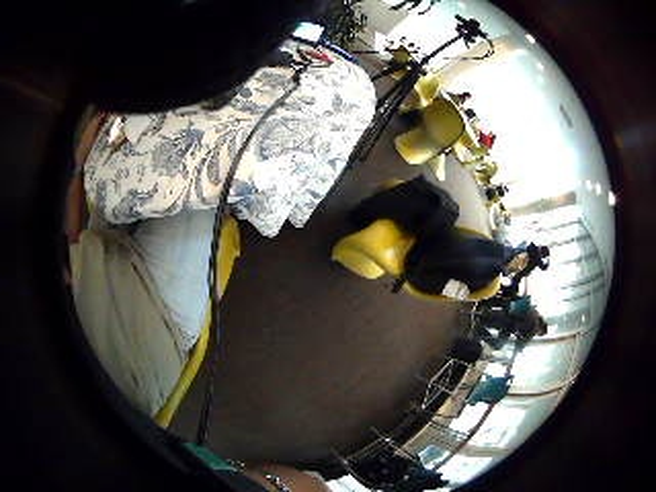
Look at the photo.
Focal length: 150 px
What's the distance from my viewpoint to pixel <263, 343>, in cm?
78.7 cm.
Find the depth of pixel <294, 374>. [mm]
830 mm.
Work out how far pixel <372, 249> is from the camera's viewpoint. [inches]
22.9 in.
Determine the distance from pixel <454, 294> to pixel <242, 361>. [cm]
124.4 cm.
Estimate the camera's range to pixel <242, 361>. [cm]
73.9 cm.
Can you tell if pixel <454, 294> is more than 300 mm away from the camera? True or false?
True.
